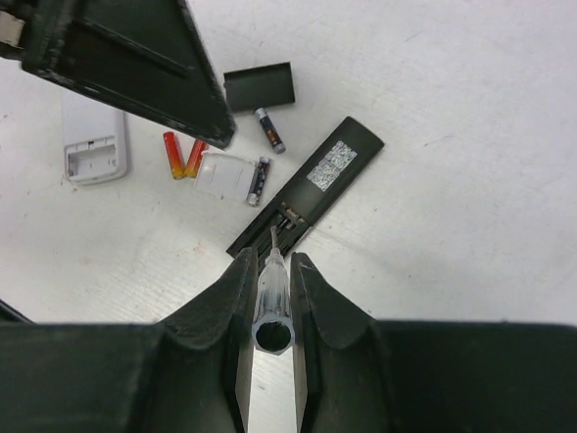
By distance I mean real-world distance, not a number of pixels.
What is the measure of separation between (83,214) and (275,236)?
0.178 metres

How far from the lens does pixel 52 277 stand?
0.330 meters

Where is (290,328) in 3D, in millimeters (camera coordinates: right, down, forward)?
(0, 29, 100)

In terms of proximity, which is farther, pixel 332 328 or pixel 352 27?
pixel 352 27

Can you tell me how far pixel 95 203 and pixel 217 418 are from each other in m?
0.322

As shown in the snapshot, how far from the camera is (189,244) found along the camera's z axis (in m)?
0.322

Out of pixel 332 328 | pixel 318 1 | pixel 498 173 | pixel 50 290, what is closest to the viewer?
pixel 332 328

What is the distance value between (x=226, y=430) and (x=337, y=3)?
369mm

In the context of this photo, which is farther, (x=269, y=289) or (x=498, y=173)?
(x=498, y=173)

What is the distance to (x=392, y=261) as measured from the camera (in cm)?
30.2

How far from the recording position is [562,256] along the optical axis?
0.949 feet

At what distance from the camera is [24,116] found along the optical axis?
1.195 ft

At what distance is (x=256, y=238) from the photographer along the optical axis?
1.007 ft

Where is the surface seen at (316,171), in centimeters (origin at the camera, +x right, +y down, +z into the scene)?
(2.2, -3.5, 30.6)

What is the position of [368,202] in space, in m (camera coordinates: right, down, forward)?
(0.065, -0.012, 0.313)

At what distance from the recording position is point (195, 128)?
17.2 centimetres

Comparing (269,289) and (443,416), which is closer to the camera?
(443,416)

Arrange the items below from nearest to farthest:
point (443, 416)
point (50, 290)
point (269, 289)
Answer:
point (443, 416), point (269, 289), point (50, 290)

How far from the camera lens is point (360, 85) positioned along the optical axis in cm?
33.2

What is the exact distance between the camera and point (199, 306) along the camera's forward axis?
3.50 inches

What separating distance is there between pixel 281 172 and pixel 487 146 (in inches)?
6.60

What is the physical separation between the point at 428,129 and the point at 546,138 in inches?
3.57

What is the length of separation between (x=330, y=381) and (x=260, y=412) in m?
0.266
